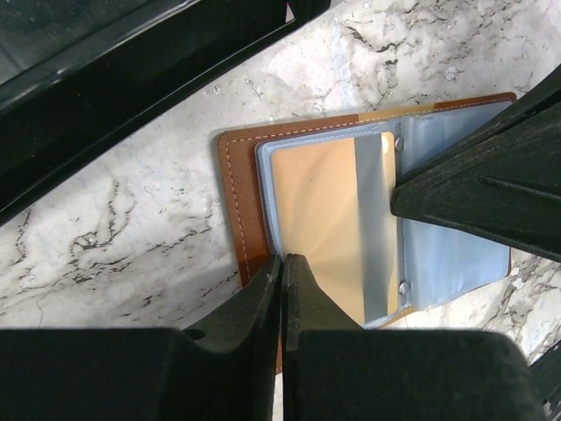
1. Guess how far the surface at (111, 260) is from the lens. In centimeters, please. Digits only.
13.0
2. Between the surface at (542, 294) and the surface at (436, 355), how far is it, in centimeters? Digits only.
28.0
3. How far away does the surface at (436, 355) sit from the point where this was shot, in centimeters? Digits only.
3.1
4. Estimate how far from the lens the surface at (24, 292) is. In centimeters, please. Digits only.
12.1
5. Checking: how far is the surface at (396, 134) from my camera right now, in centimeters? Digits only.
16.0
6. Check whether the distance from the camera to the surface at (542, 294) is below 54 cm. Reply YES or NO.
YES
